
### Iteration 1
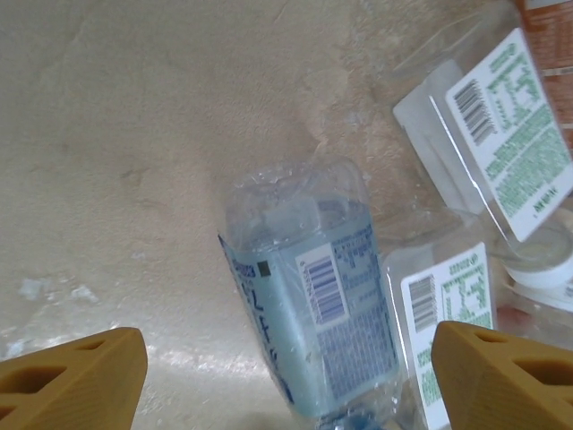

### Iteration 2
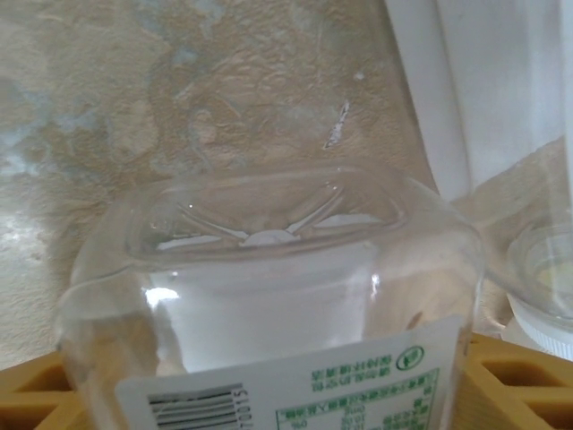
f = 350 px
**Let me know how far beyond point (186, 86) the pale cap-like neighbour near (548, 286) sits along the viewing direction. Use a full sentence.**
With point (186, 86) set to zero depth, the pale cap-like neighbour near (548, 286) sits at 6.0 centimetres.

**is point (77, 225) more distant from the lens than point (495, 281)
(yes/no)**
No.

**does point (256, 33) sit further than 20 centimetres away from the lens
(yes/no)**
No.

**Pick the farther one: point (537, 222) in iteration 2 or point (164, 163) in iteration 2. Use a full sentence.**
Depth comparison of point (537, 222) in iteration 2 and point (164, 163) in iteration 2: the farther is point (537, 222) in iteration 2.

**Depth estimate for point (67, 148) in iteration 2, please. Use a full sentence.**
Point (67, 148) in iteration 2 appears at a camera distance of 7.1 centimetres.

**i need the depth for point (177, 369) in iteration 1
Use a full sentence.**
Measured from the camera, point (177, 369) in iteration 1 is 17.4 centimetres away.

